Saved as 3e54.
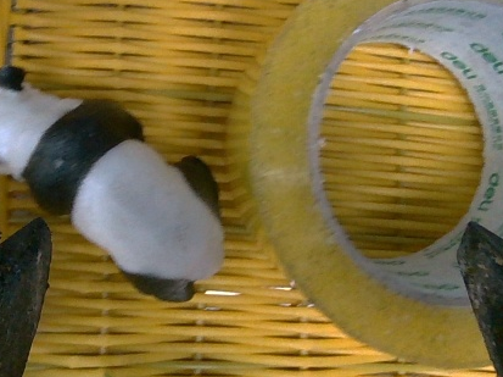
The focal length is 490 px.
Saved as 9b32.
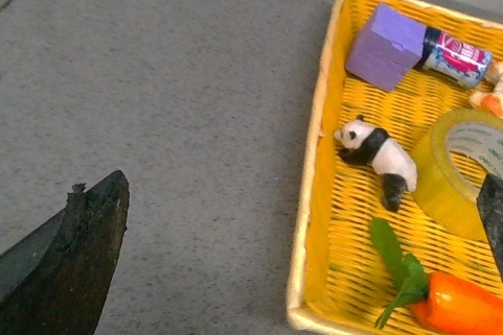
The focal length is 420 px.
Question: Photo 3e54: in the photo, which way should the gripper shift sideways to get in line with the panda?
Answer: left

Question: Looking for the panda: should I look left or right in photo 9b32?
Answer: right

